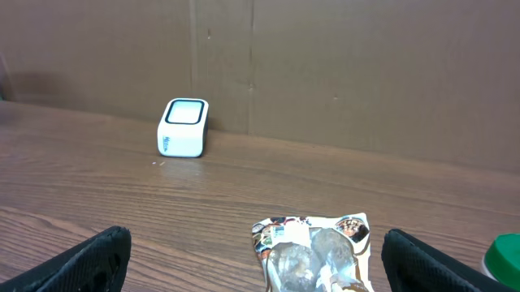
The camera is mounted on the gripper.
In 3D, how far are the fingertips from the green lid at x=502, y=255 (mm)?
269
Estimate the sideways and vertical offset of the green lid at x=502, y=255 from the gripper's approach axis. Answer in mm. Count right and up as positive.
(219, -117)
